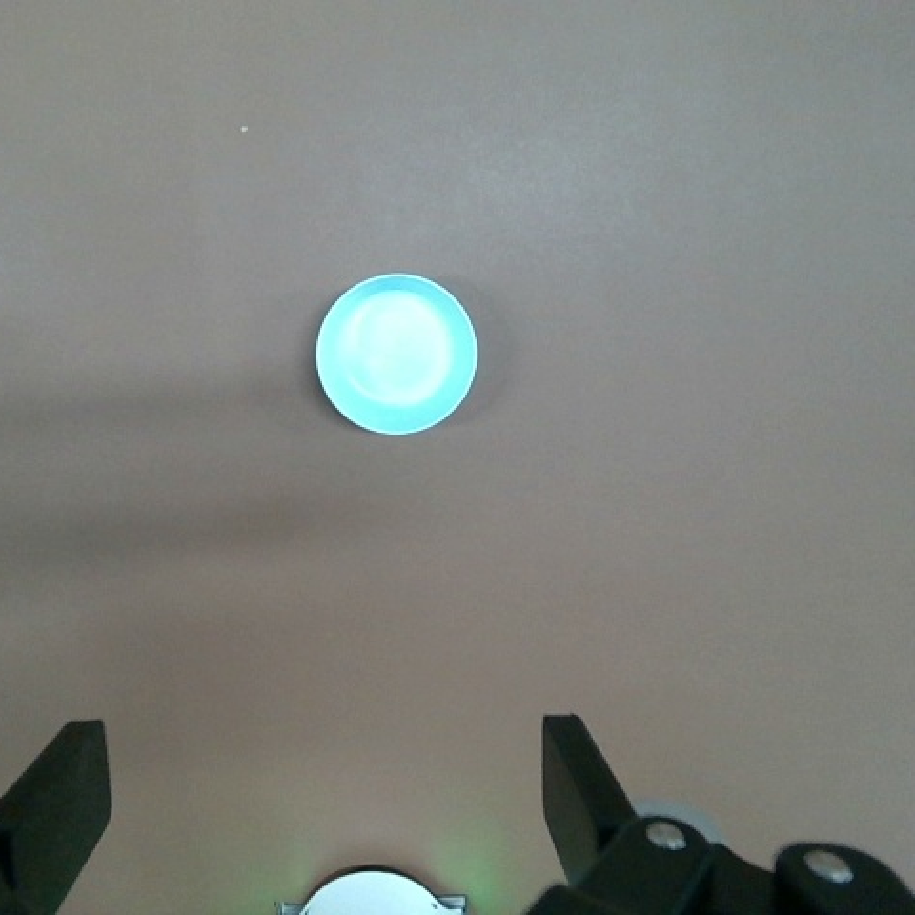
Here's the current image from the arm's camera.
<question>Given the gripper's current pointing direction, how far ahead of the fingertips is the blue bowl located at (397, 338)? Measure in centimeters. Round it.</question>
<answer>42cm in the pointing direction.</answer>
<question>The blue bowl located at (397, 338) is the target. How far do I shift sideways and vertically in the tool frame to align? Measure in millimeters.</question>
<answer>It's 32mm right and 106mm up in the gripper's frame.</answer>
